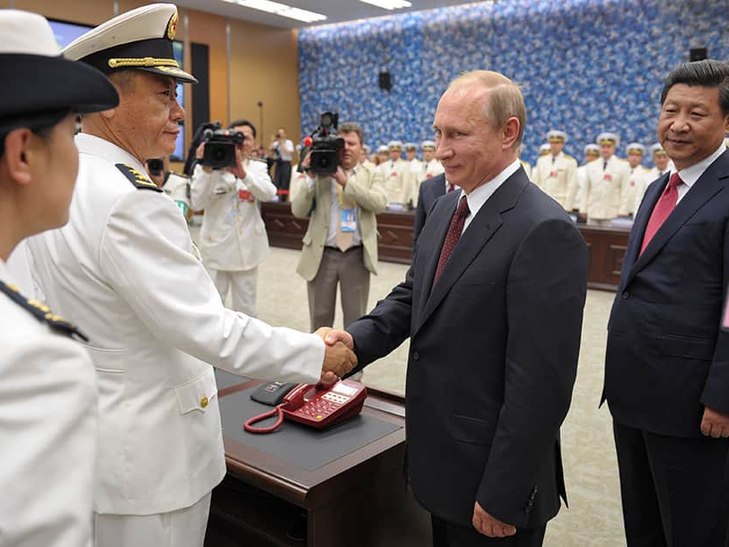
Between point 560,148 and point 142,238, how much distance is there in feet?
30.6

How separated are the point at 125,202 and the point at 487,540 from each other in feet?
3.50

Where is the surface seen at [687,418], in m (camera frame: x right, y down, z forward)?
(0.89, 0.40, 1.68)

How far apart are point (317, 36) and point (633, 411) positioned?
48.2 ft

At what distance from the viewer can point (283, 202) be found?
9.94 m

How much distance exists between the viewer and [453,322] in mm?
1350

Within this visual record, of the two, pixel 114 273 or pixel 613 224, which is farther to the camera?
pixel 613 224

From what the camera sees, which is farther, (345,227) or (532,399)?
(345,227)

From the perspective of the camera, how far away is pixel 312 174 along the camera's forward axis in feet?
12.2

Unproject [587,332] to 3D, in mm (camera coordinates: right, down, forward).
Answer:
(1921, 512, 5233)

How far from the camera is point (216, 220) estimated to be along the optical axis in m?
4.22

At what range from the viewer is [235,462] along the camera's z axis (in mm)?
1478

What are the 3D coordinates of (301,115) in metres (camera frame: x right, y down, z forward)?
(-1.63, -4.10, 15.51)

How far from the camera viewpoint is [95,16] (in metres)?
11.3

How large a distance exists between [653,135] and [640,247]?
397 inches

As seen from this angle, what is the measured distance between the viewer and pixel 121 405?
120 cm

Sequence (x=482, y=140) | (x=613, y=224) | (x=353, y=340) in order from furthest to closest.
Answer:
(x=613, y=224)
(x=353, y=340)
(x=482, y=140)

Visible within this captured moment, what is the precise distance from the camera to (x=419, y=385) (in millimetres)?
1444

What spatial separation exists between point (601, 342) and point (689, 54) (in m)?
7.57

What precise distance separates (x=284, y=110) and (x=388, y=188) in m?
5.47

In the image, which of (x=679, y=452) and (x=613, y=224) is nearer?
(x=679, y=452)

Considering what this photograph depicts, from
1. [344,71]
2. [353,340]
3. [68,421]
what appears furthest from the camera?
[344,71]

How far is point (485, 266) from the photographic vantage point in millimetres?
1317
